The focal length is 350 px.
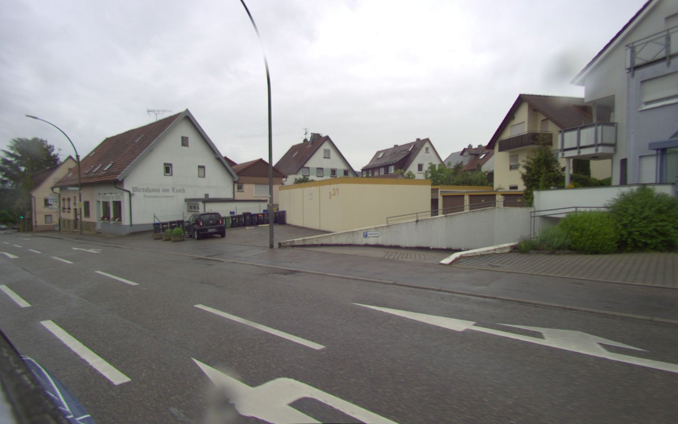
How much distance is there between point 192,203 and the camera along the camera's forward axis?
100ft

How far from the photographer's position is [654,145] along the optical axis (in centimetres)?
1192

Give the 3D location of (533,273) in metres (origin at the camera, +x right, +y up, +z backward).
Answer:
(4.29, -1.31, -7.59)

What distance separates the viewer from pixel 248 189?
119 feet

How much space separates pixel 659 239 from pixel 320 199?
1505cm

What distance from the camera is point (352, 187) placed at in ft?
62.0

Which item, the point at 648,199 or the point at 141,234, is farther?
the point at 141,234

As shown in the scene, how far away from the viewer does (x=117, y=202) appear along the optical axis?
29.0 meters

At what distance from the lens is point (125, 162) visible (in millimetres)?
29515

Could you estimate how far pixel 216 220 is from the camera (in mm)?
19895

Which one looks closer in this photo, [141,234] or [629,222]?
[629,222]

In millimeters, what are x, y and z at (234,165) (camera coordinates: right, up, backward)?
(-11885, 5313, -42271)

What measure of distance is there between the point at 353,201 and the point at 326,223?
2489mm

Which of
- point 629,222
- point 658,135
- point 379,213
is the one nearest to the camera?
point 629,222

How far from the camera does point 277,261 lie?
1102 cm

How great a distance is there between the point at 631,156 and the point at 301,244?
44.9ft

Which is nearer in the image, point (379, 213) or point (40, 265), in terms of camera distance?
point (40, 265)

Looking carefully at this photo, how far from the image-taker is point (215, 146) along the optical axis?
3294cm

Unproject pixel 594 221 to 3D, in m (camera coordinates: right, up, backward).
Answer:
(8.19, -0.31, -11.05)

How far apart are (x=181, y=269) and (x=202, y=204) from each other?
805 inches

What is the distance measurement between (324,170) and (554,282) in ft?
133

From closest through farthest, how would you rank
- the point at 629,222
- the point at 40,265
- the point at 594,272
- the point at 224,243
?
the point at 594,272 → the point at 629,222 → the point at 40,265 → the point at 224,243

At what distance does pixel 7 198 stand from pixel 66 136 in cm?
5407
